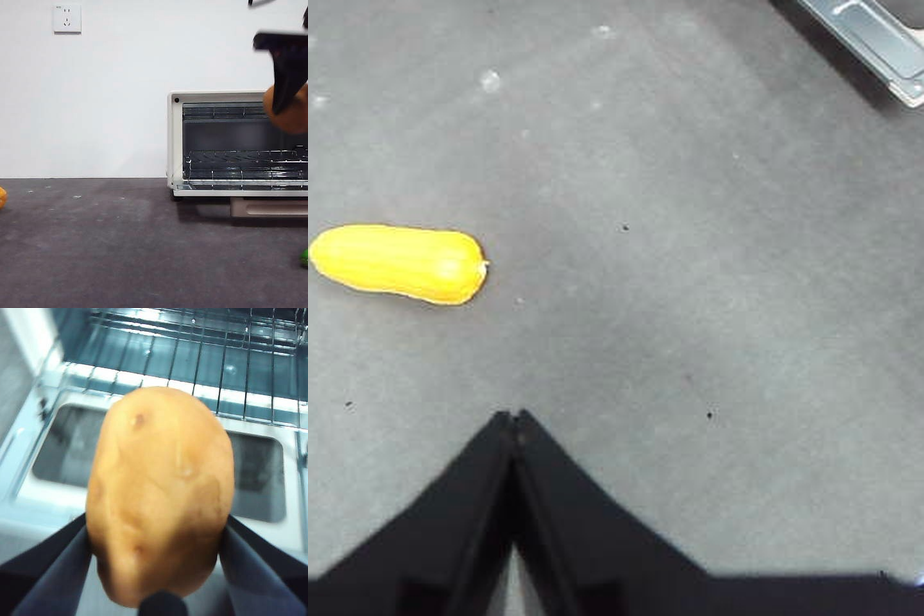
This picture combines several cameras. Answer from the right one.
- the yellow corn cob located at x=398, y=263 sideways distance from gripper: 7.5 cm left
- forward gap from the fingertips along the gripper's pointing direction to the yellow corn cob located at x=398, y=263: 34.8 cm
